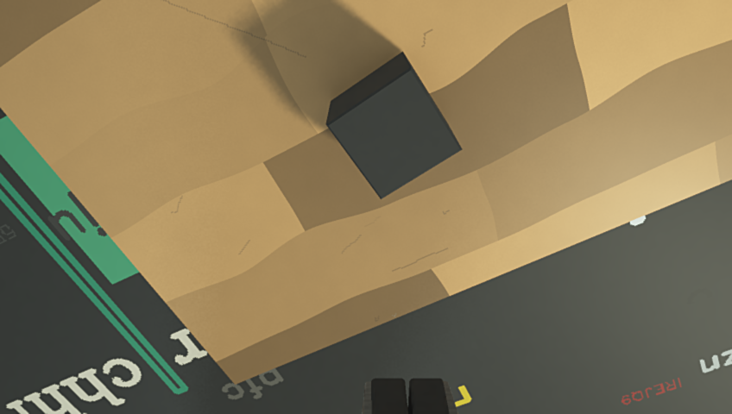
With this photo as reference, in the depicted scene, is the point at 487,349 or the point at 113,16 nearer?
the point at 113,16

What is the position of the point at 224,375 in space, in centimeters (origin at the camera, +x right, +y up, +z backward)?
(-8.2, -9.8, -29.1)

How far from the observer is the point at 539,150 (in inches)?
9.16

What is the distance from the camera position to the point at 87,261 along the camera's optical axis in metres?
0.26

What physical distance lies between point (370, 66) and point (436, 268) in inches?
4.27

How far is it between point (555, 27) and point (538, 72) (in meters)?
0.02

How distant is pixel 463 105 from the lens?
22.3 centimetres

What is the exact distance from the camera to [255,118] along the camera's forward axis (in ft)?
0.74

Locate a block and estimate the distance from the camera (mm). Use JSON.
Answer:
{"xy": [391, 127], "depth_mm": 188}

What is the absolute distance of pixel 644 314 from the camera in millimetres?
276

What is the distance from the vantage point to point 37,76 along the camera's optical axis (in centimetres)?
21.5

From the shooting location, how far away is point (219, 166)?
23.4 centimetres

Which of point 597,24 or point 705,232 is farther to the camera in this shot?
point 705,232

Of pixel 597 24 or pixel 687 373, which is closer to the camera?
pixel 597 24

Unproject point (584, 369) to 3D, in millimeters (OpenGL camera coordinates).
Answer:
(128, -95, -293)

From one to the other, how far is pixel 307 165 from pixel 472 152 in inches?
3.03

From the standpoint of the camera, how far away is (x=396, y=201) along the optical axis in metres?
0.24

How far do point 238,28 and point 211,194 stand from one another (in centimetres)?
7.9
